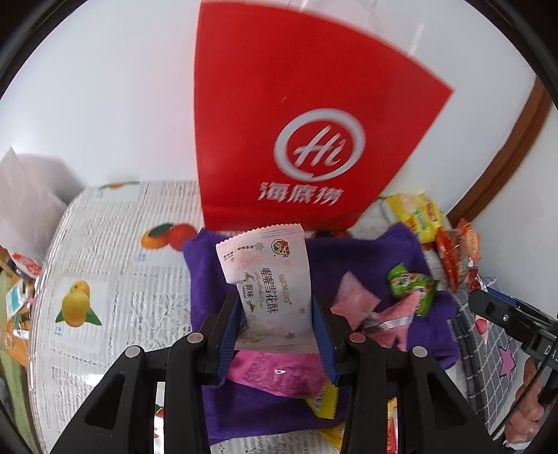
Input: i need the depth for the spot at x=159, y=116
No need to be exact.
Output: Seen from the camera, the spot at x=159, y=116 lies at a depth of 9 inches.
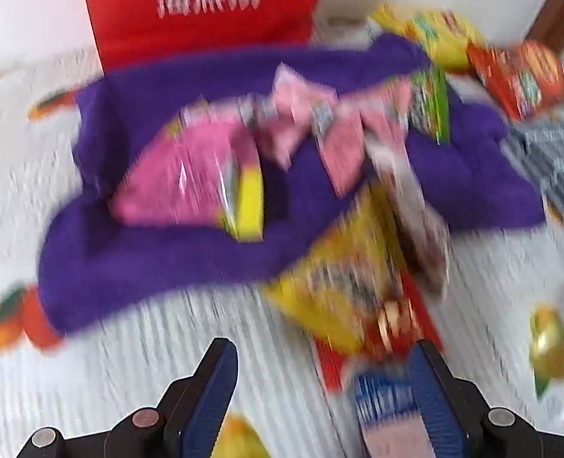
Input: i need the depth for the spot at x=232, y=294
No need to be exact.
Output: Seen from the camera, the spot at x=232, y=294 lies at a depth of 9 inches.
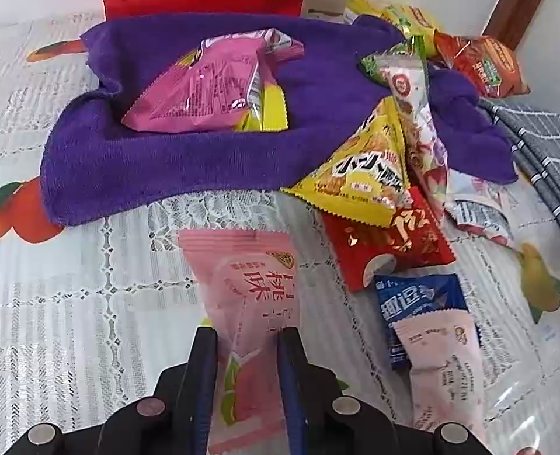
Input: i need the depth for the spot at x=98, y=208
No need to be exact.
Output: Seen from the camera, the spot at x=98, y=208 lies at a depth of 7 inches.
